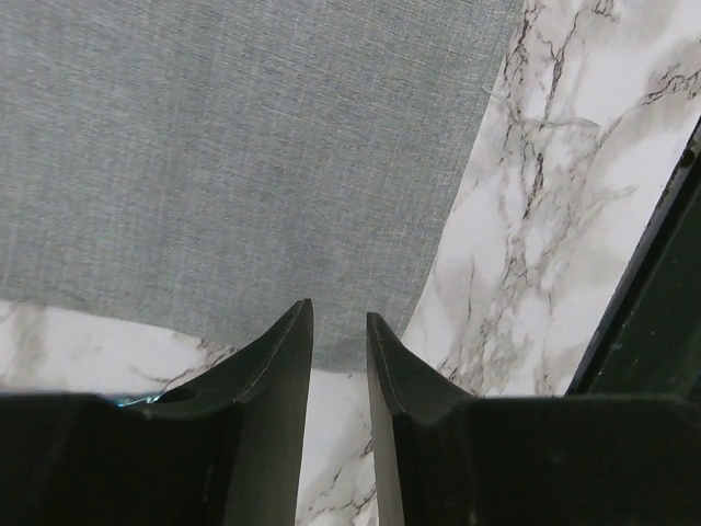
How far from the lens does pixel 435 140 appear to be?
7.28 inches

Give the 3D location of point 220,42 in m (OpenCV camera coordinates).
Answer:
(-0.050, -0.085, 0.161)

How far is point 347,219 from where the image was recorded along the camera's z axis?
19.0cm

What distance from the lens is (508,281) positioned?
213 millimetres

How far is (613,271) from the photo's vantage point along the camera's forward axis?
22.1 cm

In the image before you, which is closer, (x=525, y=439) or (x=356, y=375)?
(x=525, y=439)

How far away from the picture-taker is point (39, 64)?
0.506 ft

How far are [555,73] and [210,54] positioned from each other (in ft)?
0.472

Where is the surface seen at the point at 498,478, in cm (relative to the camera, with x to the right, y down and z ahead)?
(1.0, 1.5, 3.0)

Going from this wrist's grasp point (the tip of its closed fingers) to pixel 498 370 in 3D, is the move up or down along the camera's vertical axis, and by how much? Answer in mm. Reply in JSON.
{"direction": "down", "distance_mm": 36}

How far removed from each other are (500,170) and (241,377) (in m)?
0.154

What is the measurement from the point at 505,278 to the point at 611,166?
0.072 metres

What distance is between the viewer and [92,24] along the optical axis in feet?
0.502

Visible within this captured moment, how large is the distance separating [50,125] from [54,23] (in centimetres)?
3.5

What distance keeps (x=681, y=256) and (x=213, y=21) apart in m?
0.250

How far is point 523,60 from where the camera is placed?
0.180 metres

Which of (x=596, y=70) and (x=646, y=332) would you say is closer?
(x=596, y=70)

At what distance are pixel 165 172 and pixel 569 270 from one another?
0.194m

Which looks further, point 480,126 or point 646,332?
point 646,332

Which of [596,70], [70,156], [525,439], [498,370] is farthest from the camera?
[498,370]

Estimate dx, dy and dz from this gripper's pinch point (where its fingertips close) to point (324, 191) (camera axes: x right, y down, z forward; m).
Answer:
(-0.006, -0.052, 0.036)

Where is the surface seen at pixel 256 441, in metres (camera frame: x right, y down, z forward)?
(-0.017, 0.031, 0.076)

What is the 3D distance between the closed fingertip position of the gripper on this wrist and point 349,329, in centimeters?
5.9

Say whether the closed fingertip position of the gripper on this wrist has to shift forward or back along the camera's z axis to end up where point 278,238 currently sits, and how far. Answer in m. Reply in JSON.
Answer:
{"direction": "forward", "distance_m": 0.039}

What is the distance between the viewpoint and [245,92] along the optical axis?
0.168 meters

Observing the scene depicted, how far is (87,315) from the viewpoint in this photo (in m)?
0.186

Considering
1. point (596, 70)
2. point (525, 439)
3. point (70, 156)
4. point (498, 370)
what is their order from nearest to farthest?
point (525, 439) → point (70, 156) → point (596, 70) → point (498, 370)
